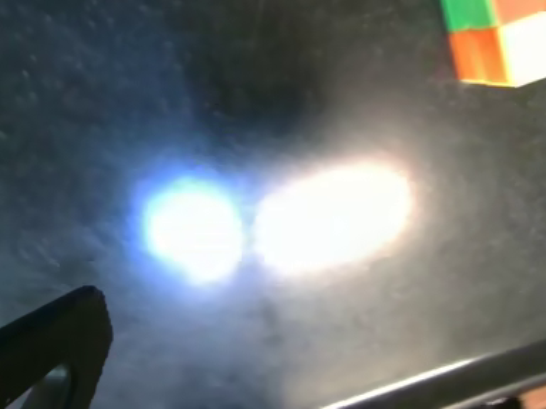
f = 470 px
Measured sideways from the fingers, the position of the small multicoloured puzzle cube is 7.5 cm to the right.
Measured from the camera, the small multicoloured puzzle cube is 17.9 cm away.
